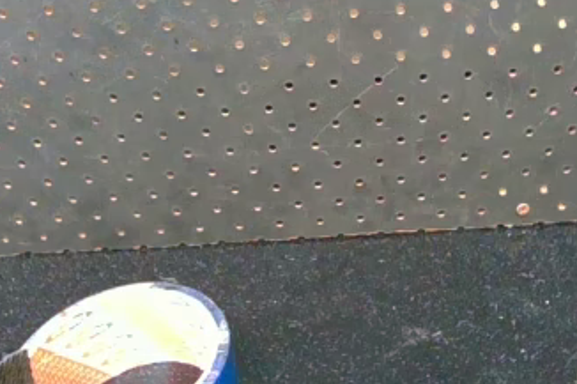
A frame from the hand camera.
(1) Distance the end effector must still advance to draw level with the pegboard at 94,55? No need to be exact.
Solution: 0.25 m
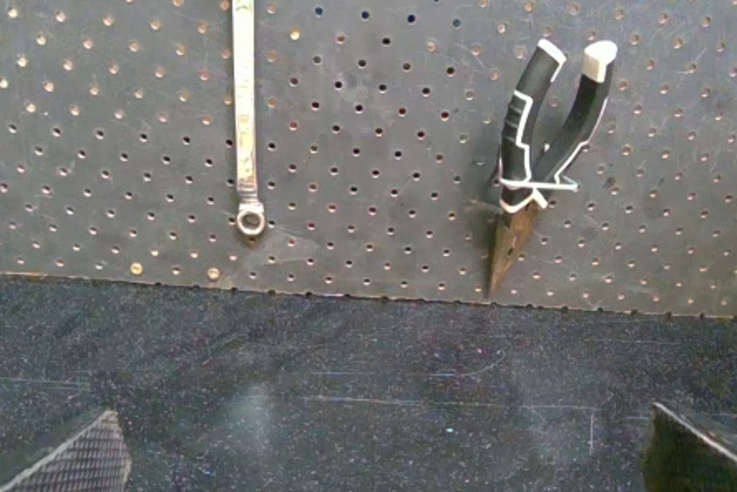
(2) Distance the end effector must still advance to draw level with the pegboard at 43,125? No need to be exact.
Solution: 0.24 m
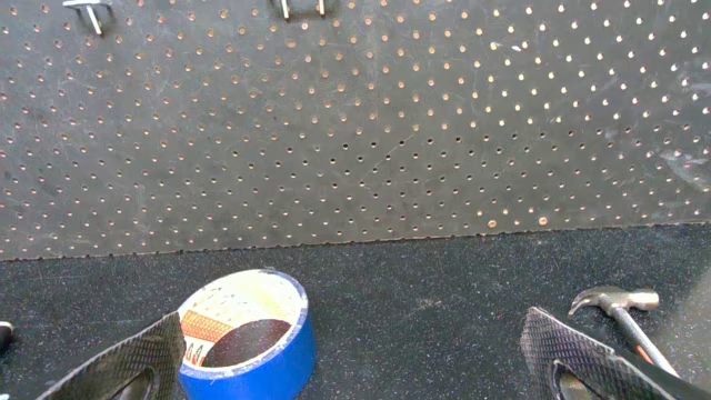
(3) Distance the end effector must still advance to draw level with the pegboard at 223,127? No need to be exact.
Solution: 0.25 m
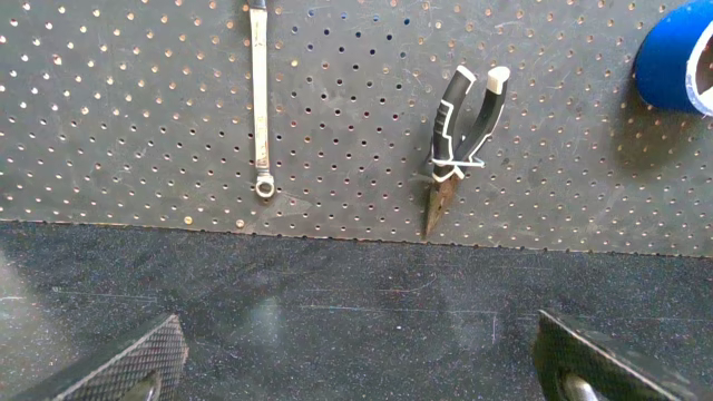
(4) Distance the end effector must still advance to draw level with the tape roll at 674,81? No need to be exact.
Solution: 0.24 m
